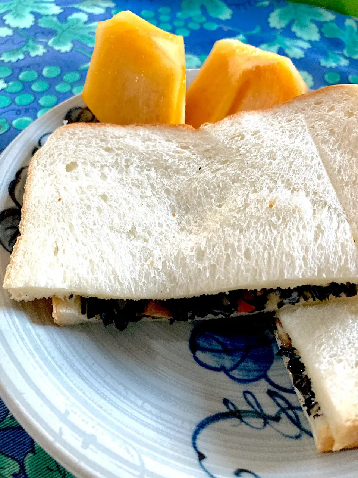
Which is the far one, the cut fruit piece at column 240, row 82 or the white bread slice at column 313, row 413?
The cut fruit piece
